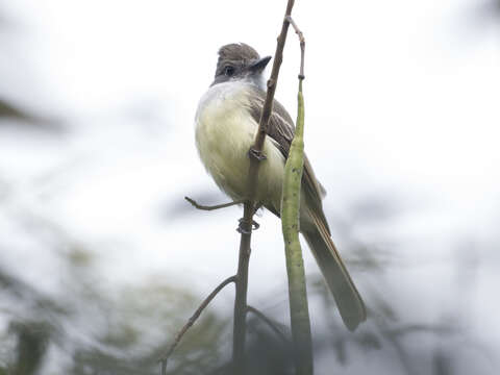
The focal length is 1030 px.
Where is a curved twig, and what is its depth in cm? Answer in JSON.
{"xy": [214, 206], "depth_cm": 52.2}
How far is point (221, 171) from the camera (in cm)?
66.2
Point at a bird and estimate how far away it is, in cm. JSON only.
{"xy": [232, 161], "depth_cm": 65.0}
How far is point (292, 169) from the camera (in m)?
0.406
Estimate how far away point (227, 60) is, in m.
0.754
